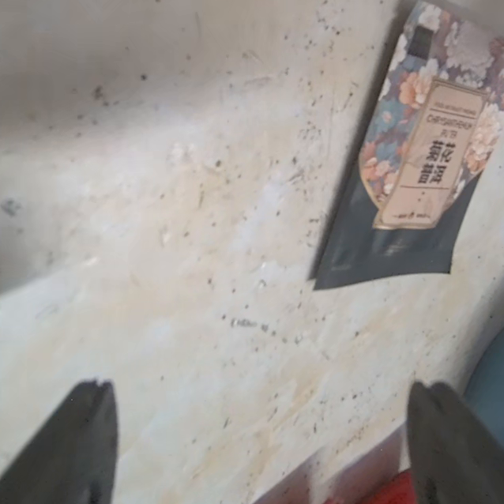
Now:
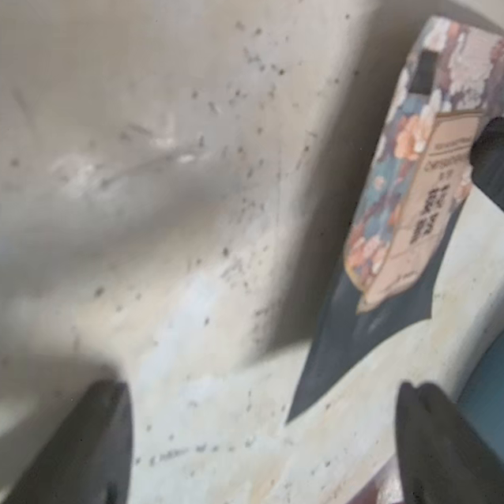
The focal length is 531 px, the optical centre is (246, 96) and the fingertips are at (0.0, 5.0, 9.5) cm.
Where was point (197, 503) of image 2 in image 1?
[256, 381]
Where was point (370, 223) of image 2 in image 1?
[381, 148]
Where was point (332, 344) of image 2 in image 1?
[350, 244]
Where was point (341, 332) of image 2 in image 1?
[359, 237]
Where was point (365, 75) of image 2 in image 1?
[388, 44]
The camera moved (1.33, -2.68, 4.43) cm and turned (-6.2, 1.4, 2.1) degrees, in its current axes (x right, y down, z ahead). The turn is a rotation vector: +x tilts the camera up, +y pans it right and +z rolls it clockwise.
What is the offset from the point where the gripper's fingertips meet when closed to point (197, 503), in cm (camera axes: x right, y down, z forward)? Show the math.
In image 1: (256, 381)
Lens distortion: small
With the camera's turn undone = (256, 381) rotated by (6.2, -1.4, -2.1) degrees = (252, 310)
Disparity in y = 310 − 503 = -193 px
Pixels from centre = 310 − 96 = 214 px
Depth = (focal length × move down − pixels from centre × move ahead) / disparity = (531 × (-2.68) − 214 × 4.43) / (-193) = (-1423.08 − 948.02) / (-193) = -2371.1 / (-193) = 12.3 cm
Right of the camera ≈ -1.2 cm
Down from the camera ≈ 8.8 cm
Offset = (right, down, depth) − fingertips = (-1.2, 8.8, 12.3) − (0.0, 5.0, 9.5) = (-1.2, 3.8, 2.8) cm
Would the fingertips close on that exact spot? no
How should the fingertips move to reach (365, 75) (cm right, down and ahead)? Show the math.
In image 1: (388, 44)
Lens distortion: small
With the camera's turn undone = (388, 44) rotated by (6.2, -1.4, -2.1) degrees = (373, -19)
Disparity in y = -19 − 75 = -94 px
Pixels from centre = -19 − 96 = -115 px
Depth = (focal length × move down − pixels from centre × move ahead) / disparity = (531 × (-2.68) − (-115) × 4.43) / (-94) = (-1423.08 − (-509.45)) / (-94) = -913.63 / (-94) = 9.7 cm
Right of the camera = (x − centre x) × depth / focal length = (365 − 246) × 9.7 / 531 = 2.2 cm
Down from the camera = (y − centre y) × depth / focal length = (75 − 96) × 9.7 / 531 = -0.4 cm
Offset = (right, down, depth) − fingertips = (2.2, -0.4, 9.7) − (0.0, 5.0, 9.5) = (2.2, -5.4, 0.2) cm
Would the fingertips close on that exact spot? no
